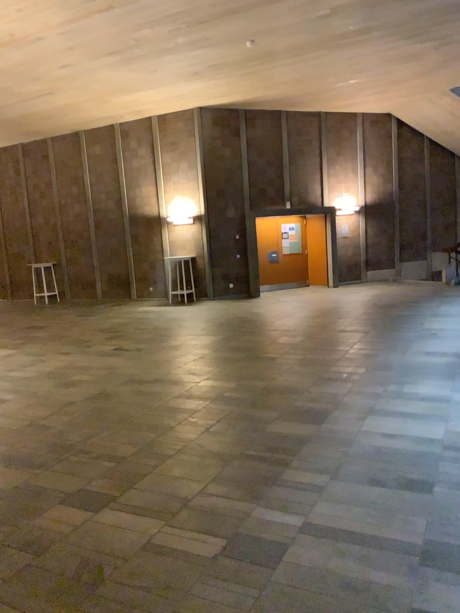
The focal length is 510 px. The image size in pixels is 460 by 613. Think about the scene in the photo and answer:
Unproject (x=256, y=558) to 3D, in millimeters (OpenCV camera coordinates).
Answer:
(132, 1241, 2439)

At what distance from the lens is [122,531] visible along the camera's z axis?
2.74 meters

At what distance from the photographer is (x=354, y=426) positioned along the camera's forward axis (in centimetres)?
398

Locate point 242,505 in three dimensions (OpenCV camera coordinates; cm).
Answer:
(8, 119, 293)

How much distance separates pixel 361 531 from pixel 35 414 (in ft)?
10.9

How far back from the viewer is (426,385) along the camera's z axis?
483cm

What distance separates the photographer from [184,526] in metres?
2.75

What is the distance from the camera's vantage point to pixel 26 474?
3.50 metres

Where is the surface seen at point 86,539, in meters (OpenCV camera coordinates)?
(-0.76, 1.27, 2.70)

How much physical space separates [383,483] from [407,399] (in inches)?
62.2

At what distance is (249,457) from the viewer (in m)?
3.56

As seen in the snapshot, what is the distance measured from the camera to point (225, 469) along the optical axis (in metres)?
3.40

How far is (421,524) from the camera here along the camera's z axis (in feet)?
8.57

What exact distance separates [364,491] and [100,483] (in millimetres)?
1662

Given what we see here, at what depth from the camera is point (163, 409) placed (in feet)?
15.4
